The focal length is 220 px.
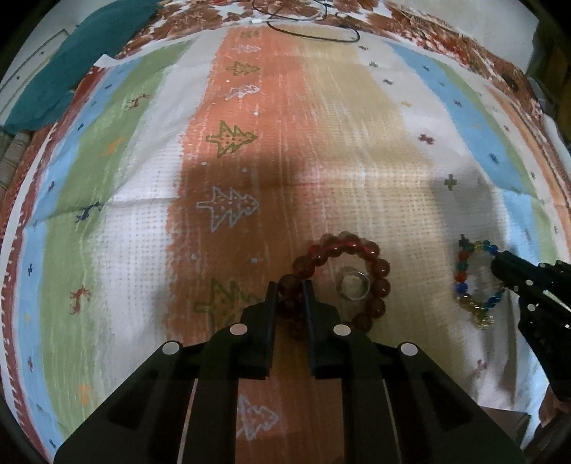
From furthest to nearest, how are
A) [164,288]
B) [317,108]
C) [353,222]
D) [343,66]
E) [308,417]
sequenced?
[343,66]
[317,108]
[353,222]
[164,288]
[308,417]

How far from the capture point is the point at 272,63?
0.703ft

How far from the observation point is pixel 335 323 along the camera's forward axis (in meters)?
0.079

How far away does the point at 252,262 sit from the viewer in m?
0.131

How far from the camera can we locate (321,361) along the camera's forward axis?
2.41 inches

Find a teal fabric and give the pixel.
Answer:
[64,71]

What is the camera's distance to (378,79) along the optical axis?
0.217m

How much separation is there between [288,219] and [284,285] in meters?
0.046

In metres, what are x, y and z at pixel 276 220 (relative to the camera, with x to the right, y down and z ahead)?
(-0.009, -0.010, 0.143)

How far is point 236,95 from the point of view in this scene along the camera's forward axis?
0.186 meters

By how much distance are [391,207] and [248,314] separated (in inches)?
4.93

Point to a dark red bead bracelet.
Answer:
(371, 266)

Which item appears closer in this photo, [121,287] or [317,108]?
[121,287]

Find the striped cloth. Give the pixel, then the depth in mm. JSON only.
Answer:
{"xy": [321, 125], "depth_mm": 176}

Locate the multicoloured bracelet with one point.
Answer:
[462,275]

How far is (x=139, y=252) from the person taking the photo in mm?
126

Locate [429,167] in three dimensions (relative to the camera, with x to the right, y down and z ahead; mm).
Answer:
(128, -62, 164)

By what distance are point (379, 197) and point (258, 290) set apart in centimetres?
10.8

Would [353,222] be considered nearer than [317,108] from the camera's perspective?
Yes

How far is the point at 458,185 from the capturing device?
0.521 ft

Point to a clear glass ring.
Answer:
(353, 284)

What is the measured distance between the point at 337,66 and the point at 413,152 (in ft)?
0.529
